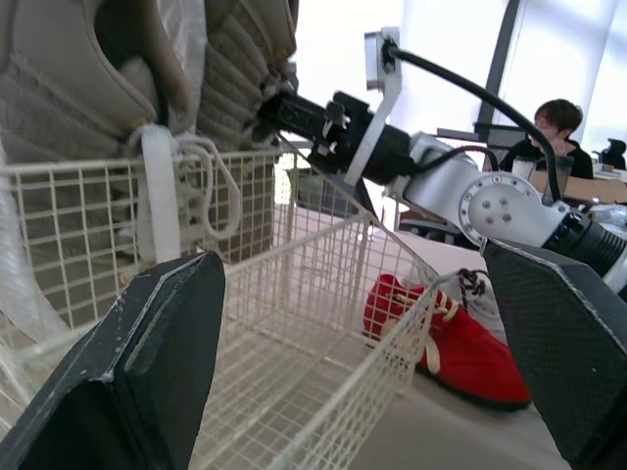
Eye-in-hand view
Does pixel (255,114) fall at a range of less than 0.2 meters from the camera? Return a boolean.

False

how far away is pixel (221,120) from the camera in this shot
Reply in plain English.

From the viewpoint of this photo, pixel (221,120) is 0.257 meters away.

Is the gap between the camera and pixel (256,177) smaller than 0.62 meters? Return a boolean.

True

